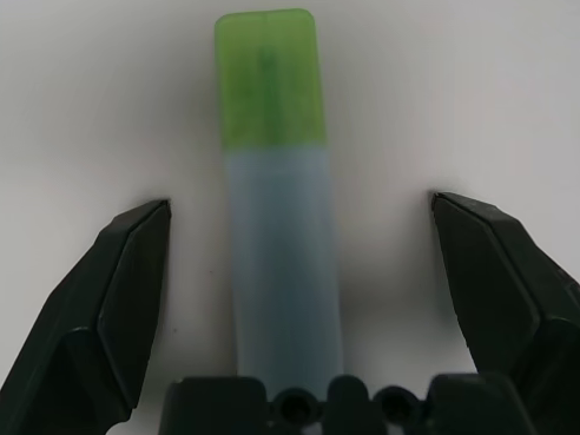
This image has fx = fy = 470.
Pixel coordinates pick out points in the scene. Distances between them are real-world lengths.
| distance between point (298, 31) and point (579, 298) | 8.6 cm |
| farther object (point (486, 234) | point (452, 41)) | point (452, 41) |
| point (540, 110) depth estimate | 12.6 cm |
